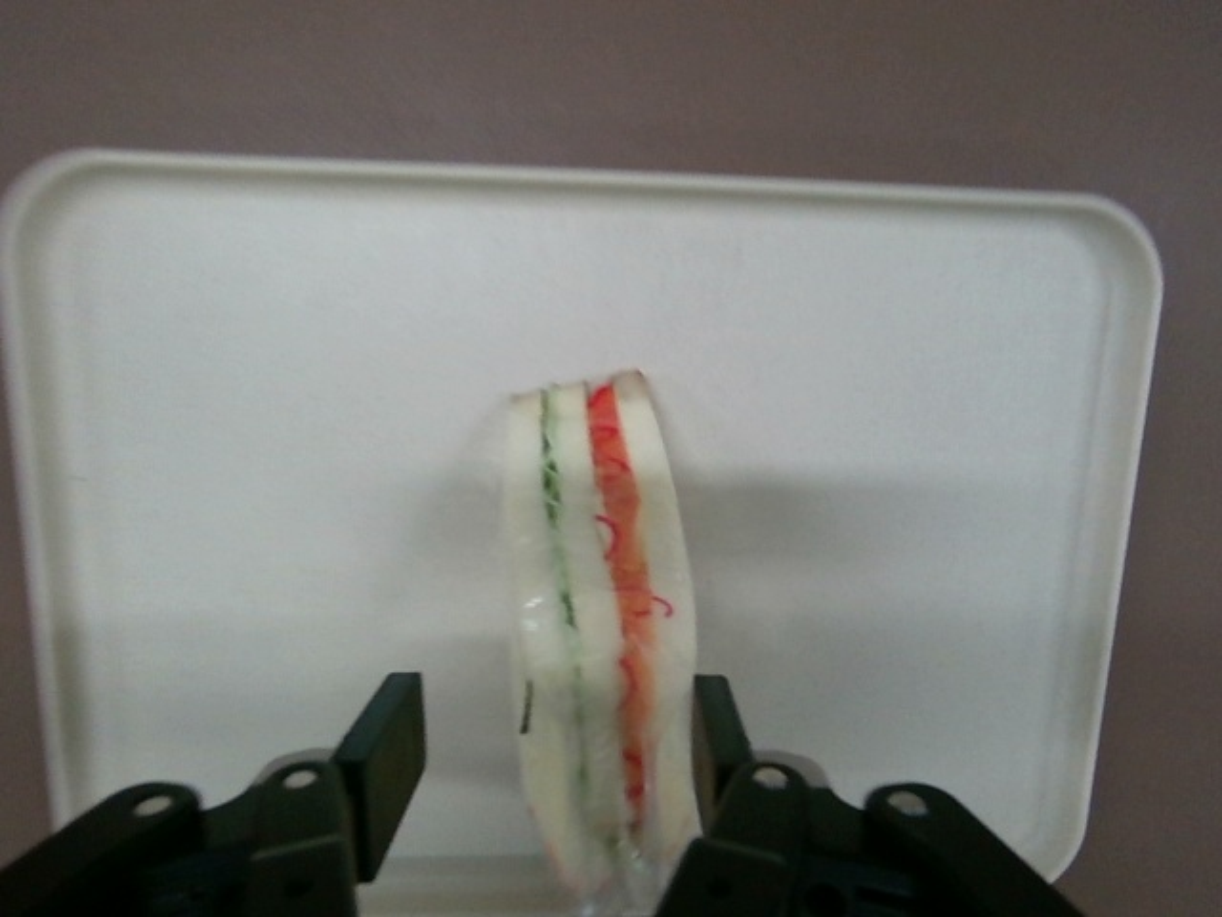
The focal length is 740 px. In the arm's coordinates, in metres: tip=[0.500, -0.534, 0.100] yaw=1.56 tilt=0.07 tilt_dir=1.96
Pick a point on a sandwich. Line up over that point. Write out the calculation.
Sandwich: pixel (589, 631)
Where the gripper would land: (561, 650)
Error right in the picture ≈ 0.008 m
Error up in the picture ≈ 0.004 m
Picture right, in the arm's axes = (cos(yaw), sin(yaw)) = (cos(1.56), sin(1.56)) = (0.011, 1.000)
Picture up, in the arm's axes = (-sin(yaw), cos(yaw)) = (-1.000, 0.011)
Move = error right × picture right + error up × picture up = 0.008 × (0.011, 1.000) + 0.004 × (-1.000, 0.011) = (-0.004, 0.008) m
New position = tip + move = (0.500, -0.534) + (-0.004, 0.008) = (0.496, -0.526) m
Distance to move = √((-0.004)² + 0.008²) = 0.009 m
Lined up before the move (within 0.02 m)? 0.009 < 0.02, so yes
